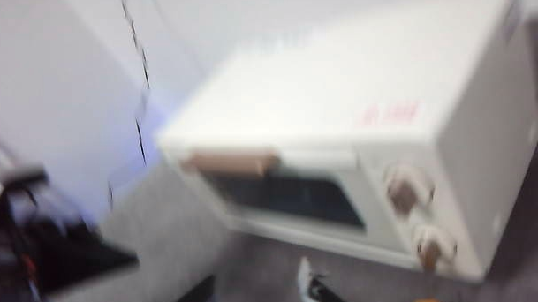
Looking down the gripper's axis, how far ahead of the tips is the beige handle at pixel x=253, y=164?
22.1 cm or so.
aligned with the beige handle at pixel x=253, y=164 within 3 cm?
yes
